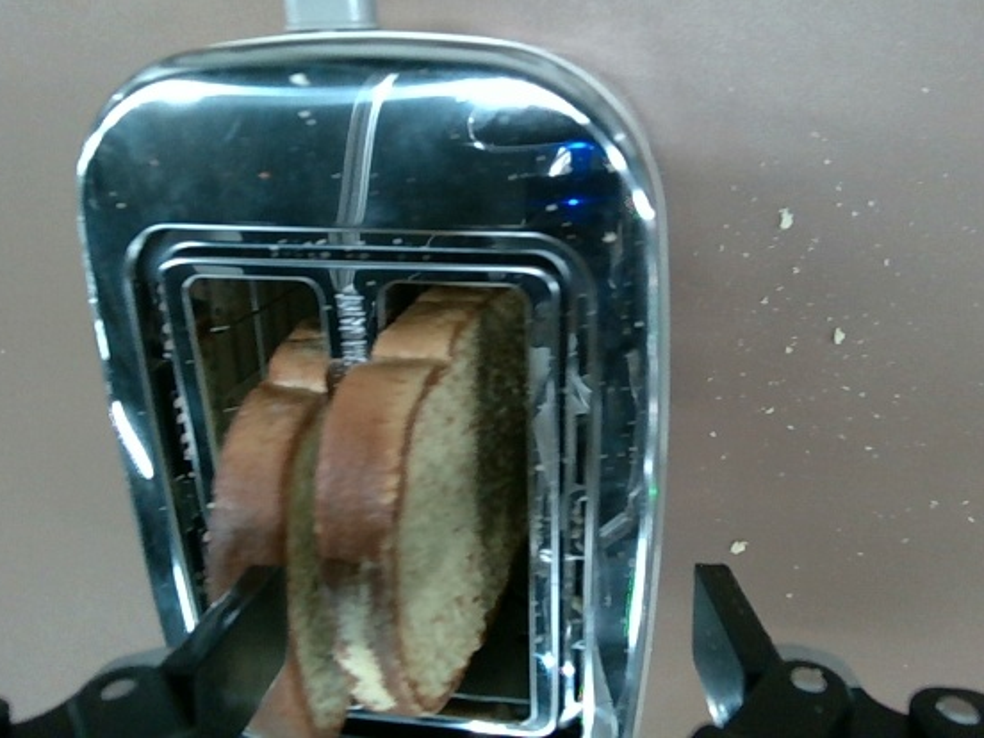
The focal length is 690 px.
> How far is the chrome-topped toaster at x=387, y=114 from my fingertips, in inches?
4.3 in
